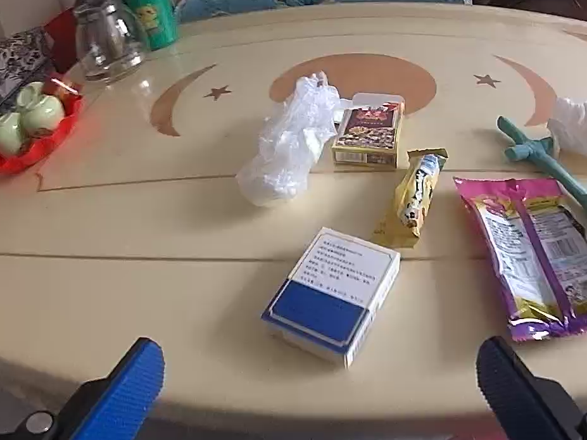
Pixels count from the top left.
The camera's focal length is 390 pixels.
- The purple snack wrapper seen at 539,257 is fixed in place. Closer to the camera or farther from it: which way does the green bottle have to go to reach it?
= closer
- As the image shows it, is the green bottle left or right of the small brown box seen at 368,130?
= left
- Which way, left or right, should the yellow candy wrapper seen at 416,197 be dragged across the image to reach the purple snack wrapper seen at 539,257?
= right
